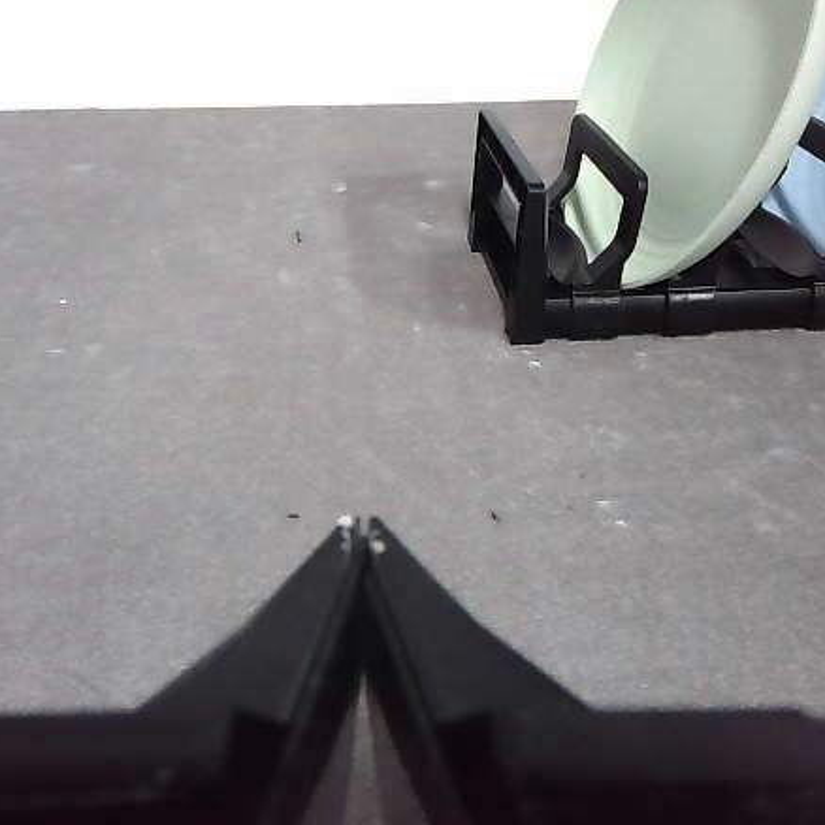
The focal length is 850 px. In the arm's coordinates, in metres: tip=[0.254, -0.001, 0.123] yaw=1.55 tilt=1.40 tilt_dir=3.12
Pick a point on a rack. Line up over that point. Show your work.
Rack: at (686, 289)
Where the gripper would land: below the image
Offset right in the image ≈ 0.157 m
Offset up in the image ≈ 0.275 m
Image right, in the arm's axes = (cos(yaw), sin(yaw)) = (cos(1.55), sin(1.55)) = (0.021, 1.000)
Image up, in the arm's axes = (-sin(yaw), cos(yaw)) = (-1.000, 0.021)
Move = offset right × image right + offset up × image up = 0.157 × (0.021, 1.000) + 0.275 × (-1.000, 0.021) = (-0.272, 0.163) m
Goal = tip + move = (0.254, -0.001) + (-0.272, 0.163) = (-0.018, 0.162) m
Distance to move = √((-0.272)² + 0.163²) = 0.317 m
Lined up to begin with (within 0.02 m)? 0.317 ≥ 0.02, so no
